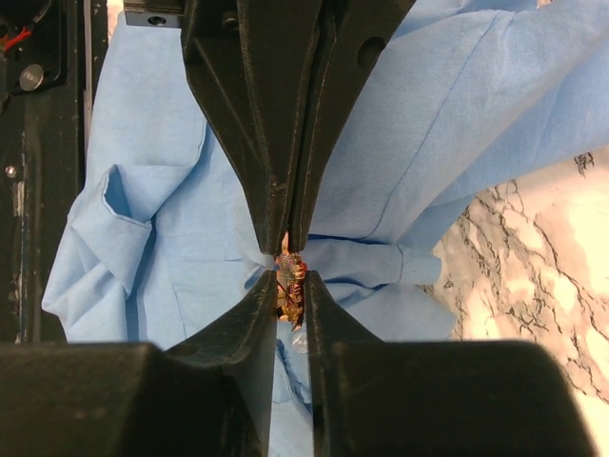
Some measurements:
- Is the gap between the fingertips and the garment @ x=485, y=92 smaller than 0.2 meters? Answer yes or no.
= Yes
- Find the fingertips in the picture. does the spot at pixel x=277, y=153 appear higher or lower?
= Higher
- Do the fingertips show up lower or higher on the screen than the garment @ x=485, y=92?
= Lower
